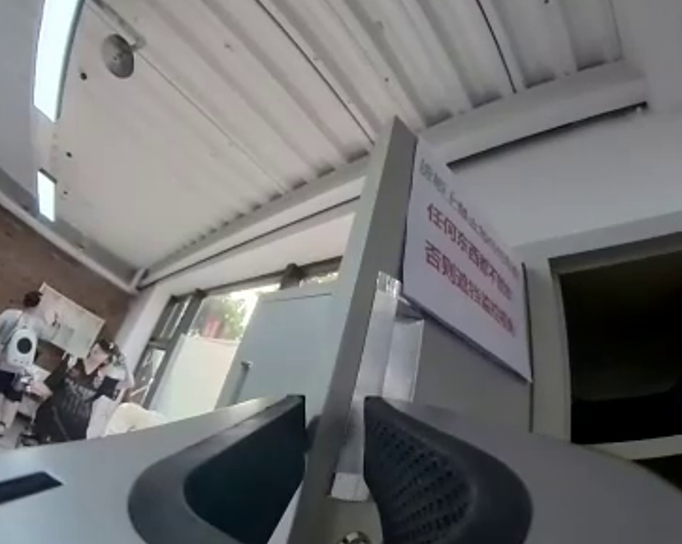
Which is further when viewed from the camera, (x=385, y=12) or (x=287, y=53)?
(x=287, y=53)

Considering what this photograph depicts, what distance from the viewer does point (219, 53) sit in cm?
110.8

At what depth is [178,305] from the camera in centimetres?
340.8

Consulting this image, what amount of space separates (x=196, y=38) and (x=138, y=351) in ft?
11.459

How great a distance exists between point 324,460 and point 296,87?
149.8 centimetres

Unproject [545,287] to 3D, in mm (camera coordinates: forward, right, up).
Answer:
(299, 244, -21)

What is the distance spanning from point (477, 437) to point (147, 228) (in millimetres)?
3447

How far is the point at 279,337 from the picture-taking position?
0.565 metres

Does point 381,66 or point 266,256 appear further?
point 266,256

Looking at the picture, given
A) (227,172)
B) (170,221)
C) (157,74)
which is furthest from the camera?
(170,221)

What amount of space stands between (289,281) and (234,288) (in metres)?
0.933

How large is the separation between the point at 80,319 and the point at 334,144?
4.251m

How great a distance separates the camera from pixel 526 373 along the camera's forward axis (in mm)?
241

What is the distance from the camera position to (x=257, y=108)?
1.355m

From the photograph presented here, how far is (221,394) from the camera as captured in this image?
57.7cm

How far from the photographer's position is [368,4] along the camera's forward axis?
859 mm

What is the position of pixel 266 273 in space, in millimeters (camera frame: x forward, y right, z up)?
(2324, -617, -19)

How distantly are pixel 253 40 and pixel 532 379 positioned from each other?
152.5 cm

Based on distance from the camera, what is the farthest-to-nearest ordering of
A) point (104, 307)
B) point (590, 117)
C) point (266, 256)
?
point (104, 307) → point (266, 256) → point (590, 117)

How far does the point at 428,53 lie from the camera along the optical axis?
973 millimetres

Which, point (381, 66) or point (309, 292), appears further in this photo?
point (381, 66)

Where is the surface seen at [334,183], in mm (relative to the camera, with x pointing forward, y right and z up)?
(1527, -37, 489)

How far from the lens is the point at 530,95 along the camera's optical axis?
93.3 cm
